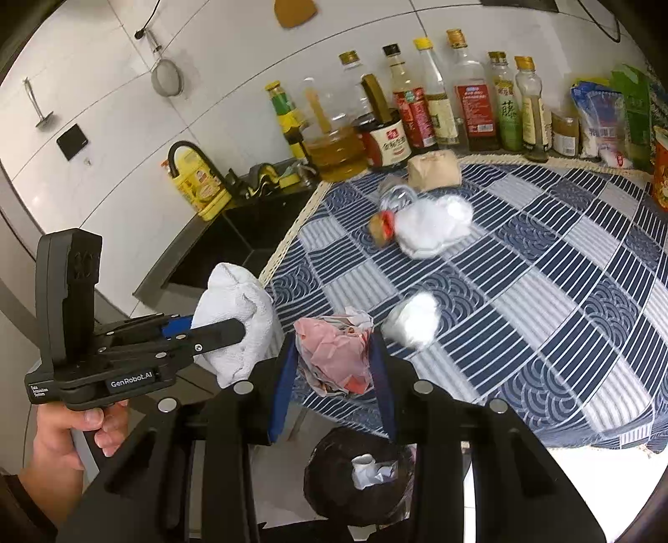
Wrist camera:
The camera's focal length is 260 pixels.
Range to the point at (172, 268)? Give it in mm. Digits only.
662
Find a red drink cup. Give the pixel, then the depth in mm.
no red drink cup in this image
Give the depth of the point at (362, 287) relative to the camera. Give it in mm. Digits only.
319
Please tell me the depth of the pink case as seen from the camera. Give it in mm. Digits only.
not found
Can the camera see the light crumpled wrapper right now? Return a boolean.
true
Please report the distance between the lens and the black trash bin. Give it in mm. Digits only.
472
